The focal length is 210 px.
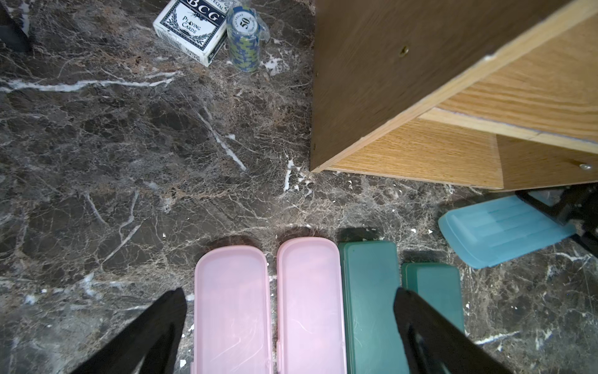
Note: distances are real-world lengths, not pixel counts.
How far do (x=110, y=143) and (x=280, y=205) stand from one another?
0.644ft

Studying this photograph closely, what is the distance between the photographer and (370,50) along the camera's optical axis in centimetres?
15.7

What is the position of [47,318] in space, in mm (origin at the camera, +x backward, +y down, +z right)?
(-191, 118, -225)

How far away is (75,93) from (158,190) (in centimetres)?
13.1

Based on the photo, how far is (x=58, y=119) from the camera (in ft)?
0.72

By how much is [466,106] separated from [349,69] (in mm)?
101

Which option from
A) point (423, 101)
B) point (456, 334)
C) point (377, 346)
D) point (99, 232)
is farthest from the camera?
point (377, 346)

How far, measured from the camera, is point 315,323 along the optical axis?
0.23 meters

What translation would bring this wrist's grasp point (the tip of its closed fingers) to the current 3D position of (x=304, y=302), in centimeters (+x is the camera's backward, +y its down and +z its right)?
(-13.5, 7.3, 1.2)

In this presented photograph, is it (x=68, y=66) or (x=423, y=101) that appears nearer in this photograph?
(x=423, y=101)

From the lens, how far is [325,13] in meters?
0.27

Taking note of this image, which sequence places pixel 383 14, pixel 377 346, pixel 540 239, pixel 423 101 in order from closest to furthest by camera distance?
1. pixel 423 101
2. pixel 383 14
3. pixel 377 346
4. pixel 540 239

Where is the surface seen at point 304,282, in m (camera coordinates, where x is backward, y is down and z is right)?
(-0.233, 0.104, 0.011)

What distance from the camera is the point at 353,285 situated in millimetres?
240

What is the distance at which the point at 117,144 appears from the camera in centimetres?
22.9

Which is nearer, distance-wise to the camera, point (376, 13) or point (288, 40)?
point (376, 13)

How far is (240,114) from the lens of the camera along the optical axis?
26.7 cm

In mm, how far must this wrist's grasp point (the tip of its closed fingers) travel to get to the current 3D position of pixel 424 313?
53

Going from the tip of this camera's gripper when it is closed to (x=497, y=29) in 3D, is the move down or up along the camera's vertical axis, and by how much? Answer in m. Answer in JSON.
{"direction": "up", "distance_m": 0.102}

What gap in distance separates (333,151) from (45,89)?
30.8 cm

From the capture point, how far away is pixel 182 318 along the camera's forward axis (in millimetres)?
87

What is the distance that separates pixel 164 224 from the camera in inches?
8.93

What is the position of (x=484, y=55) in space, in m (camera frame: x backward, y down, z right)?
(-0.079, -0.045, 0.072)

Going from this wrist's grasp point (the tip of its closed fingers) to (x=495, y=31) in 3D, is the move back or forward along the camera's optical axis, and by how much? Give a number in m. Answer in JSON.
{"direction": "back", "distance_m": 0.020}

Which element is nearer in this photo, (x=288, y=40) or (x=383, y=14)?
(x=383, y=14)

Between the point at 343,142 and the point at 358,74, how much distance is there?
0.05 meters

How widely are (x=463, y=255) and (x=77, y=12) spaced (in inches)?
21.75
